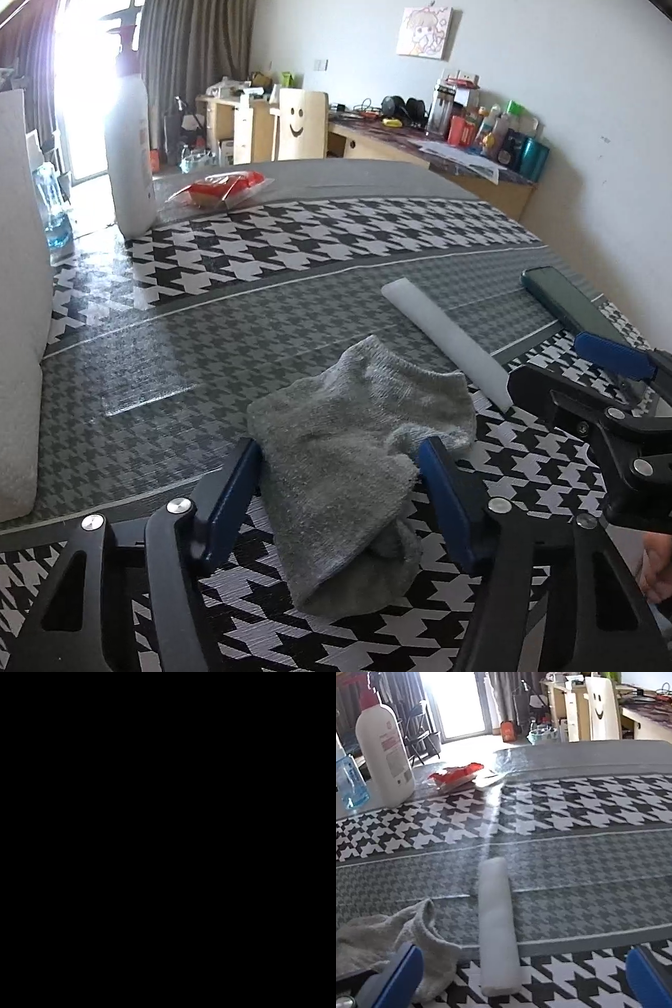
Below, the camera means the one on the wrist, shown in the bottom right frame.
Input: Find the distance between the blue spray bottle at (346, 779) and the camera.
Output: about 0.349 m
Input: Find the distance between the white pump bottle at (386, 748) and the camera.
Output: about 0.291 m
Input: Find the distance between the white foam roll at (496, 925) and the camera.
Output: about 0.162 m
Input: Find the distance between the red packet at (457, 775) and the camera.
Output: about 0.327 m
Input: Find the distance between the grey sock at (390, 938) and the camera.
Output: about 0.164 m
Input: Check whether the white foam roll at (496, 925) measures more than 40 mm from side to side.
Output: nope
